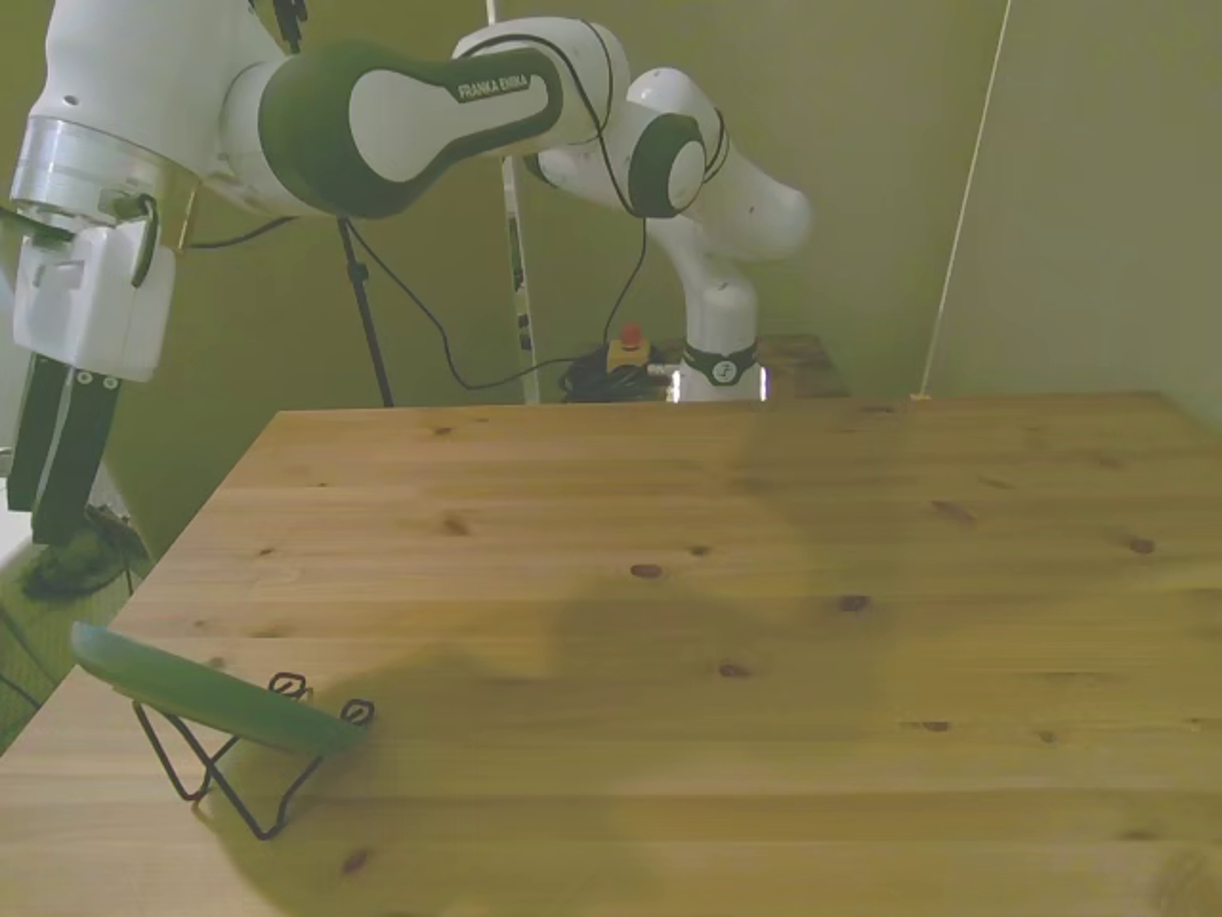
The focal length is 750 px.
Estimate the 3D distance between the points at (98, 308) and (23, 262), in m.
0.183
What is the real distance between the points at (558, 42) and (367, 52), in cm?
25.5
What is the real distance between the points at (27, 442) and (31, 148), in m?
0.176
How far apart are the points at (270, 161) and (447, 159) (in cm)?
10.7
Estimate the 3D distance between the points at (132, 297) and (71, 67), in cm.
14.0
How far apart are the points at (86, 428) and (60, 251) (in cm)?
10.9
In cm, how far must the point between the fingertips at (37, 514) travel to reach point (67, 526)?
4.8
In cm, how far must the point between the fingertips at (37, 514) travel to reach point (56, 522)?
4.9
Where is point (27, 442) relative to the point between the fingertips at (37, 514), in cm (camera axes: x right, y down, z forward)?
-2.4, -4.3, 2.3
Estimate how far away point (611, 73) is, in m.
0.694
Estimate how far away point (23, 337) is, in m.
0.461
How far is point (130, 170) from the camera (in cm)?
40.6
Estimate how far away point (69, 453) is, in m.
0.399
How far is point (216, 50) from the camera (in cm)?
43.4
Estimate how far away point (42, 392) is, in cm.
46.3
